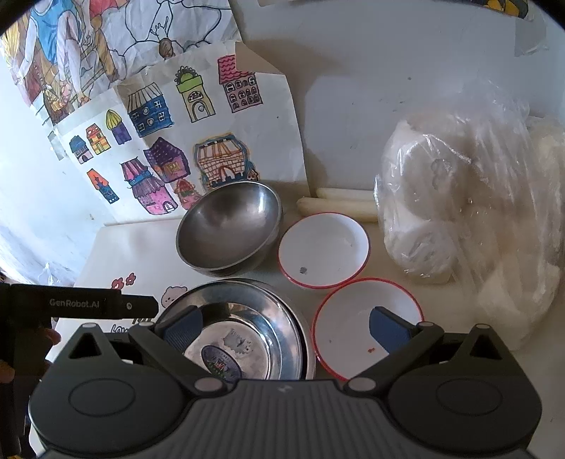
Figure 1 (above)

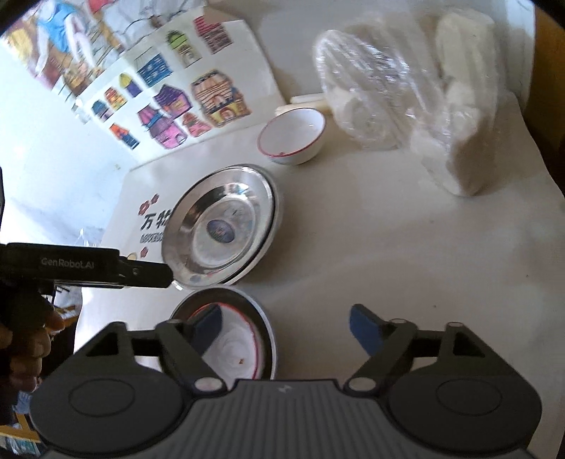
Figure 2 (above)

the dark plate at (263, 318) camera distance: 19 centimetres.
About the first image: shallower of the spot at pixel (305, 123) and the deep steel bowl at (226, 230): The spot at pixel (305, 123).
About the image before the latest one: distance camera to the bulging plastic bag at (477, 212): 15 centimetres.
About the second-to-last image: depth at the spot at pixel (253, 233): 28 centimetres.
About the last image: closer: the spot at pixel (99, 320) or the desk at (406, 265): The desk at (406, 265).
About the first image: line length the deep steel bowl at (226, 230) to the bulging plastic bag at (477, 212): 26 centimetres.
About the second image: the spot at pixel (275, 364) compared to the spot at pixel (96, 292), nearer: The spot at pixel (275, 364).
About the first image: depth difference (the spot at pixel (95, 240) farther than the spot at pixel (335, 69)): 24 centimetres.
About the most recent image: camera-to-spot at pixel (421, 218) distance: 23 centimetres.
